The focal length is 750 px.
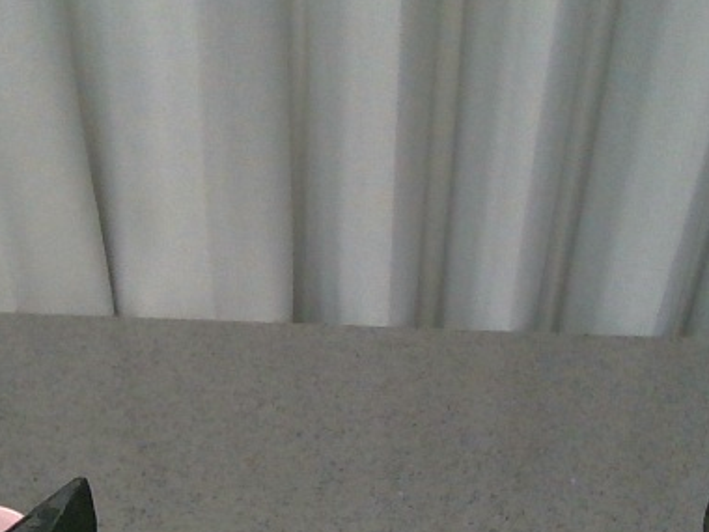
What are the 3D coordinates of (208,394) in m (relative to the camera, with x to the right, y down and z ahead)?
(-0.120, 0.105, 0.596)

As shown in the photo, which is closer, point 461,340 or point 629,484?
point 629,484

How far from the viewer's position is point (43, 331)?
67.9 centimetres

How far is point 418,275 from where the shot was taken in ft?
2.37

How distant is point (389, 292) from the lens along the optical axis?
27.68 inches

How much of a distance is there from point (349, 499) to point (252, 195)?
0.28 m

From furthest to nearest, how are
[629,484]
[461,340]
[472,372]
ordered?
[461,340] > [472,372] > [629,484]

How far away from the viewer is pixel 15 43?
22.73 inches

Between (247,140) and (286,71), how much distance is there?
0.06 m

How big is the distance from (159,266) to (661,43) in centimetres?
47.1

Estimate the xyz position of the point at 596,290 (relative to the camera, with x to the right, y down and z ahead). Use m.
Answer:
(0.235, 0.025, 0.736)

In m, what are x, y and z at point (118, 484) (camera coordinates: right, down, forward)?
(-0.164, 0.152, 0.499)

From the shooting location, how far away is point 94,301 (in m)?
0.70

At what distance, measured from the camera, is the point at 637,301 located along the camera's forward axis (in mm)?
721

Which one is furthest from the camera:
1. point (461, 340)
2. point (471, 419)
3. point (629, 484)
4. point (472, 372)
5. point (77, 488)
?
point (461, 340)

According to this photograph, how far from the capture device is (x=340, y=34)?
61.1 cm

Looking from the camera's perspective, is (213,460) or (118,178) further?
(118,178)

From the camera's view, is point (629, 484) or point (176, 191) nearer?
point (629, 484)

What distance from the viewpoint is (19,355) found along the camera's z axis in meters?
0.64

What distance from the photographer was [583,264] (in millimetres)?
732

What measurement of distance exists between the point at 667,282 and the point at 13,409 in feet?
1.93

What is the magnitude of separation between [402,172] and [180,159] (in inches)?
7.48

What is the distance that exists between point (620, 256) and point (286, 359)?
12.92 inches
